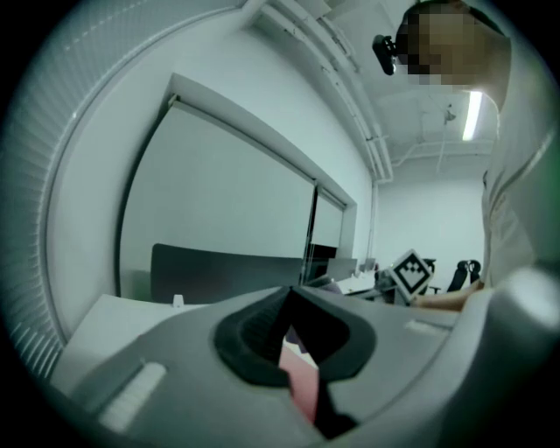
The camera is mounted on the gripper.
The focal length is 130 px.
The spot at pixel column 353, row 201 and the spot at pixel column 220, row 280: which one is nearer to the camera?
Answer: The spot at pixel column 220, row 280.
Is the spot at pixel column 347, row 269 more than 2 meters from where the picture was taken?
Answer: Nope.
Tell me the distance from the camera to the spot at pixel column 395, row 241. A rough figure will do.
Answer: Approx. 2.3 meters.
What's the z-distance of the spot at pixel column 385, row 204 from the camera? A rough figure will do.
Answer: Approx. 2.6 meters.
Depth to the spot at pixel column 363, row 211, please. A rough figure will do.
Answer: Approx. 2.1 meters.
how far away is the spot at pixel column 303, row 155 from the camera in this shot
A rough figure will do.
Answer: Approx. 1.0 meters.
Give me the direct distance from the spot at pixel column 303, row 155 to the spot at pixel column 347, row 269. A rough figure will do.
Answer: Approx. 1.4 meters.
